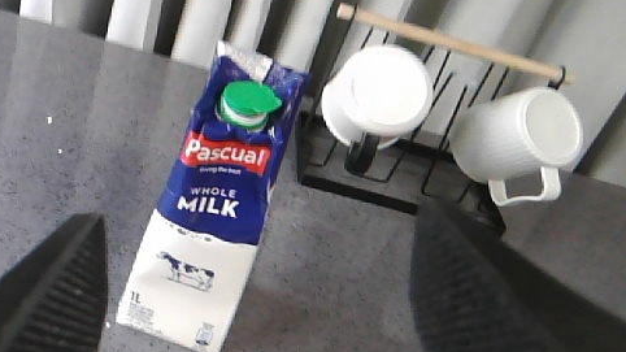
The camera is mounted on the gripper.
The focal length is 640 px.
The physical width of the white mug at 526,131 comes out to twelve centimetres.
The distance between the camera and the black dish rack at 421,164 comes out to seventy-five centimetres.
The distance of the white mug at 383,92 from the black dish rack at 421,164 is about twenty-one centimetres.
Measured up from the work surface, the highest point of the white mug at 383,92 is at sixteen centimetres.
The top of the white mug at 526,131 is sixteen centimetres above the work surface.
